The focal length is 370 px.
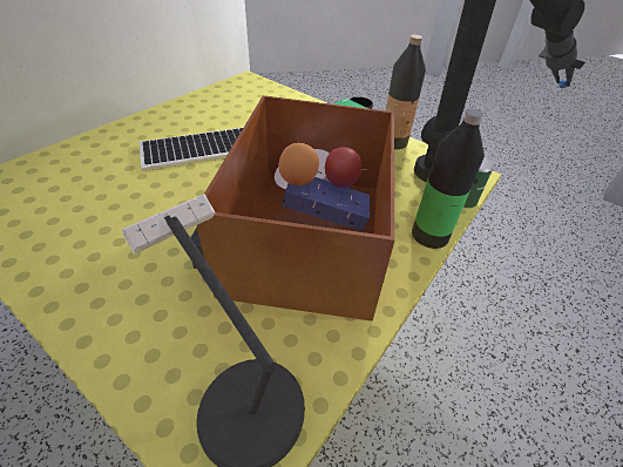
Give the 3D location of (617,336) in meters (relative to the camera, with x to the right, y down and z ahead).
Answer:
(1.189, 0.399, 1.385)

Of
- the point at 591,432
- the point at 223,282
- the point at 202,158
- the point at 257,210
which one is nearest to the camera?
the point at 223,282

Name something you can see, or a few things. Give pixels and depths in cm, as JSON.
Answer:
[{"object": "box", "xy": [329, 203], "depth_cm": 71.7}, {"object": "bottle", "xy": [449, 182], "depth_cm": 69.0}, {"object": "keyboard", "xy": [187, 149], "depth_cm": 102.4}]

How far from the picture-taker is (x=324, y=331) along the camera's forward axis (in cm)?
67.3

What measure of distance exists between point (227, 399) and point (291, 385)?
9.7 centimetres

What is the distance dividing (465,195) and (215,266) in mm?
492

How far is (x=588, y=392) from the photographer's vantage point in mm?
1235

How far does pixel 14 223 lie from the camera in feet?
2.735

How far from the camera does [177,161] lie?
98.9cm

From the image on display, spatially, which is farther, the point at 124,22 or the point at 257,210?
the point at 124,22

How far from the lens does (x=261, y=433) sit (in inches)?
21.31

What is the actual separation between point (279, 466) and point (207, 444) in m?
0.104

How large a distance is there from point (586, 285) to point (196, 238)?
1653 millimetres

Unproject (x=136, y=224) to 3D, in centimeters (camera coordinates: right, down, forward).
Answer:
(-17.7, -1.0, 38.7)

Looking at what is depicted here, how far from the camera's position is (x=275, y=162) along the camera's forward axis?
95.3 centimetres

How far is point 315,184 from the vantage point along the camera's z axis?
2.455 feet

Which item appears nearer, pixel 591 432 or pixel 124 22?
pixel 124 22

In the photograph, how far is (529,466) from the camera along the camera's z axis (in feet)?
3.560
